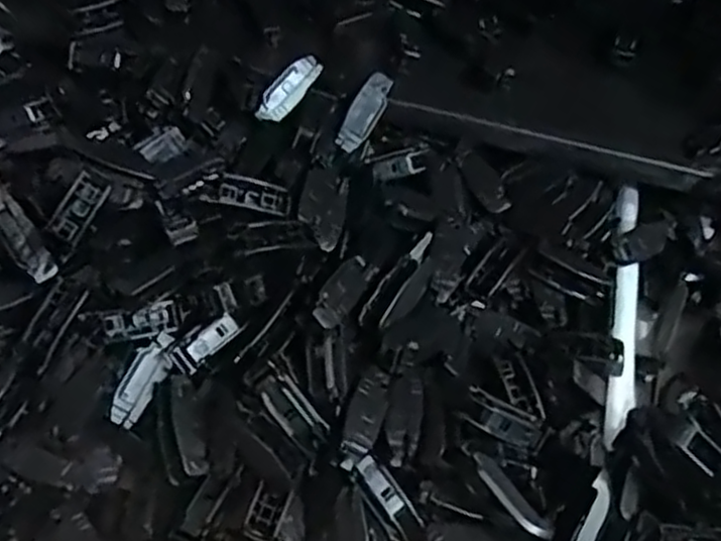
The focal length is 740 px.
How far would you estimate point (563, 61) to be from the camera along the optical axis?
0.466 m

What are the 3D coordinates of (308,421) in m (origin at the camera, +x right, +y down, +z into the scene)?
(-0.024, 0.070, 0.344)

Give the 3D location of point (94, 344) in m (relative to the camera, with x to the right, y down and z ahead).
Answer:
(-0.133, 0.037, 0.373)

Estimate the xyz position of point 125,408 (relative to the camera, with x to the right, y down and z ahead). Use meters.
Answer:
(-0.115, 0.067, 0.365)

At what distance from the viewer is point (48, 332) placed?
374 mm

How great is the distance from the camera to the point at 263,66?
44.2cm

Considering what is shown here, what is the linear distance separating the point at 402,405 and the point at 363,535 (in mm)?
63

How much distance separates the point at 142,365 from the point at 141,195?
9.3 cm

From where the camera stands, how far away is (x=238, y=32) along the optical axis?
0.451 metres

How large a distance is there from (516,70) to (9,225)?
0.307 meters

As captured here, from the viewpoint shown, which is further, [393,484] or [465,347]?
[465,347]

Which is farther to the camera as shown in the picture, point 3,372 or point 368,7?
point 368,7

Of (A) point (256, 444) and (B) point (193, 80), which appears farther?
(B) point (193, 80)

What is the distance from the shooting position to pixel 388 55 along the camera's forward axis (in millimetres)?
461

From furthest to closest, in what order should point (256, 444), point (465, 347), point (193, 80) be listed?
point (193, 80)
point (465, 347)
point (256, 444)

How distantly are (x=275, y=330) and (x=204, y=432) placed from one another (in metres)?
0.059

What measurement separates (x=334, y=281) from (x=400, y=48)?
0.171 meters

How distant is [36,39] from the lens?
1.515 feet

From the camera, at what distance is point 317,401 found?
35.5cm

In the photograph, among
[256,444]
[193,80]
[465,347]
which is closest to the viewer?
[256,444]

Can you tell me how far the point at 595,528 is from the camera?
318 millimetres

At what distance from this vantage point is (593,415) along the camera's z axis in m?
0.385

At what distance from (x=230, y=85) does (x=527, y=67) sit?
0.184 m
